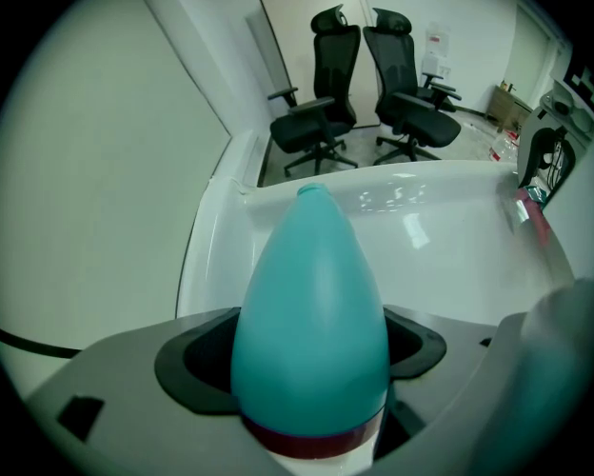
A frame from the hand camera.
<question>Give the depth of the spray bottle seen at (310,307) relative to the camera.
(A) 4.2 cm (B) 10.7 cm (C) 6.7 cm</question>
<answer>(C)</answer>
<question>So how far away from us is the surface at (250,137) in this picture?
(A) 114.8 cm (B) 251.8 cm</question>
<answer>(A)</answer>
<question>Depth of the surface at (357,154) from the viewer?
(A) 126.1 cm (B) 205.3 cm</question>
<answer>(A)</answer>
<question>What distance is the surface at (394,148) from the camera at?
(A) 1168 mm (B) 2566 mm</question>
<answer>(A)</answer>
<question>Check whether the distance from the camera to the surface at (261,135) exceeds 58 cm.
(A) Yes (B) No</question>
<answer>(A)</answer>
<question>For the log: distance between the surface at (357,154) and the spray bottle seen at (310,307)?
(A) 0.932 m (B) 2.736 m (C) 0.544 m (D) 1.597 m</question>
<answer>(D)</answer>
